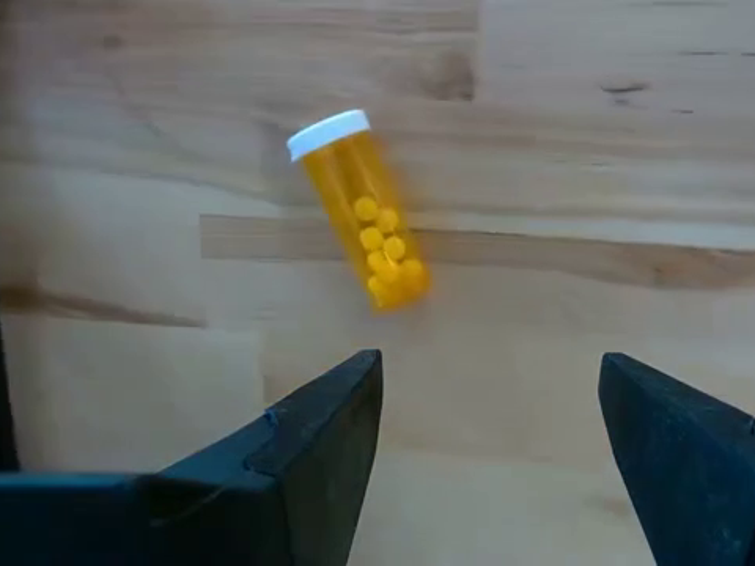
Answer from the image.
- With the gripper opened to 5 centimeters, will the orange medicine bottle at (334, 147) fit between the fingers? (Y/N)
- Y
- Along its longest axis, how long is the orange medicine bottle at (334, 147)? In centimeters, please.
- That's around 6.6 centimeters.
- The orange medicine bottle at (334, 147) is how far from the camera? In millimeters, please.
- The depth is 165 millimeters.
